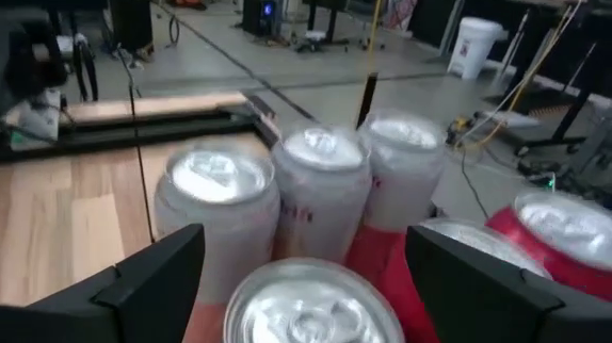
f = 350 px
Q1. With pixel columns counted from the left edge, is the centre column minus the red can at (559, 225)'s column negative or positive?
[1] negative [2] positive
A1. [1]

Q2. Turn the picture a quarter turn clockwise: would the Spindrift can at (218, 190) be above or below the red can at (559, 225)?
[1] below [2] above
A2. [2]

